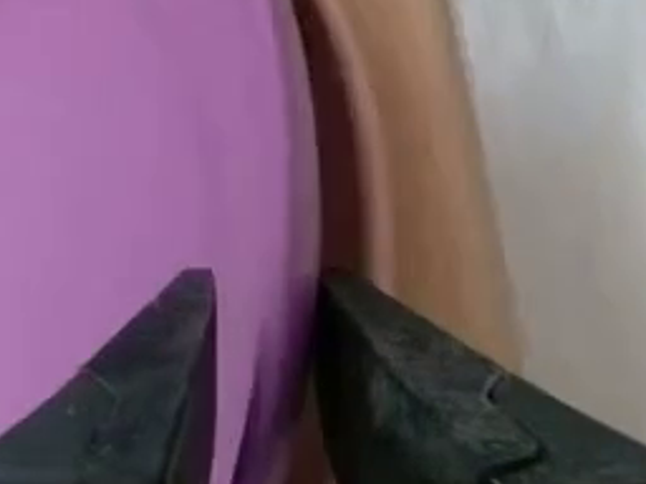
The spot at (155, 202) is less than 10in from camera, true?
Yes.
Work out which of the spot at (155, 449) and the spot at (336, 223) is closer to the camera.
The spot at (155, 449) is in front.
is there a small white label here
No.
